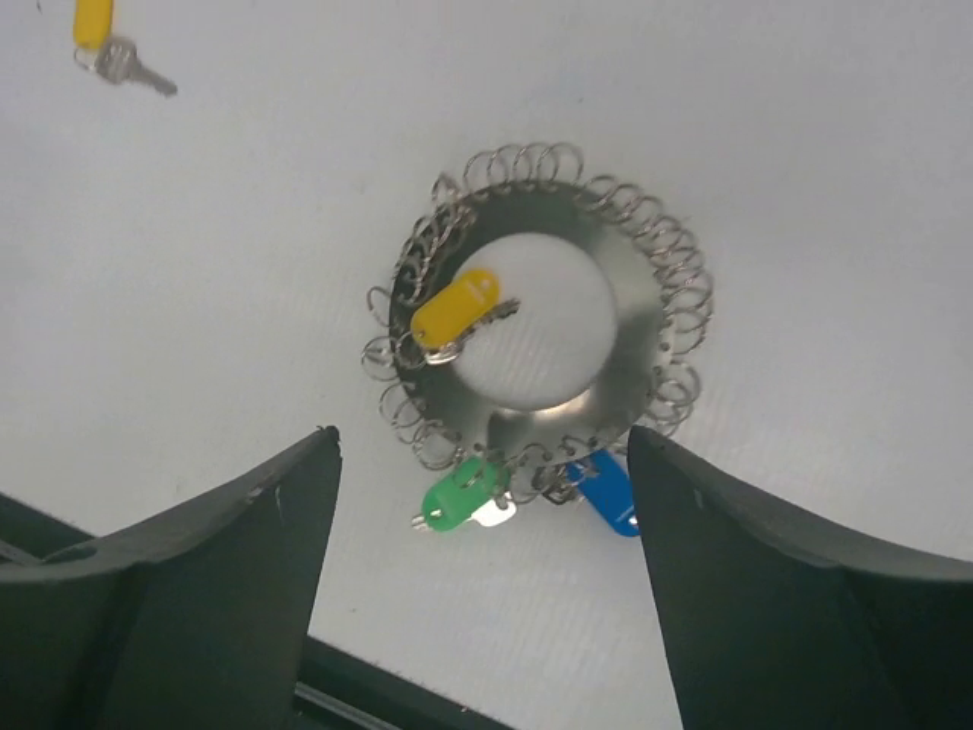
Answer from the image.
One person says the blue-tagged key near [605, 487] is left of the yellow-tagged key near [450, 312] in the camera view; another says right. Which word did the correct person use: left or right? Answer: right
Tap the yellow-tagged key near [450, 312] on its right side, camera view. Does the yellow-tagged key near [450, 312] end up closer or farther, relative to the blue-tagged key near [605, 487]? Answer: farther
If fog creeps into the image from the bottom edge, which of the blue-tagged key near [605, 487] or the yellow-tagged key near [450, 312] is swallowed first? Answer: the blue-tagged key
